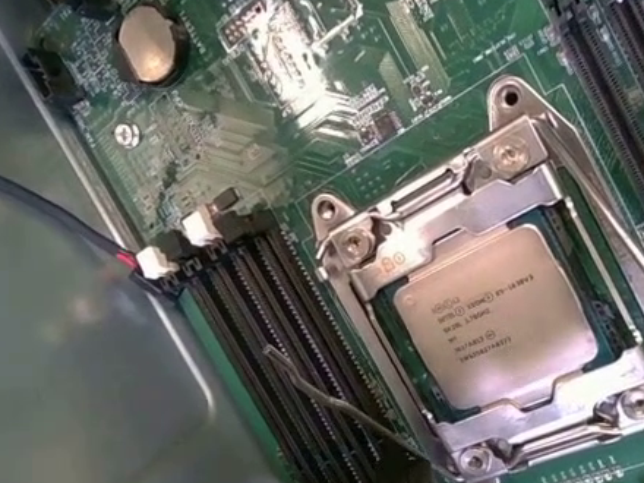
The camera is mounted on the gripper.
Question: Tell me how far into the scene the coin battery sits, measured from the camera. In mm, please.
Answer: ~164 mm.

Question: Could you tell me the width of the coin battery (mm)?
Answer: ~22 mm.

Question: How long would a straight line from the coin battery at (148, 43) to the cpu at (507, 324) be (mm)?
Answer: ~128 mm.

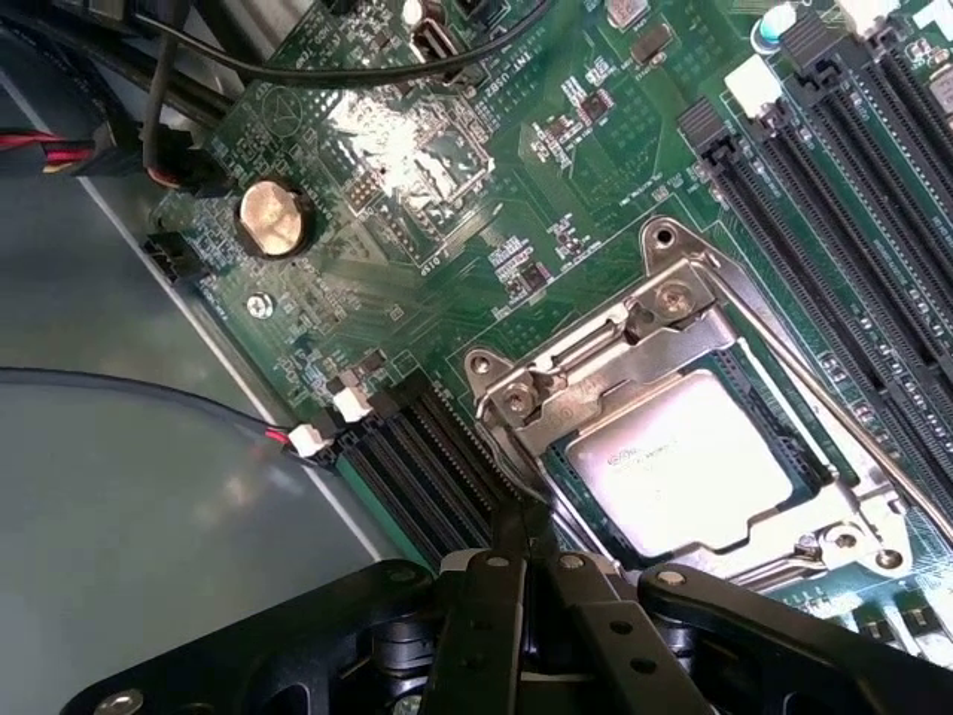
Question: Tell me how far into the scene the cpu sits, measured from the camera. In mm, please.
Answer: ~142 mm.

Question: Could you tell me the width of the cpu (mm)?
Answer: ~43 mm.

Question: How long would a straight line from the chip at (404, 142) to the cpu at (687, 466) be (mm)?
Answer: ~107 mm.

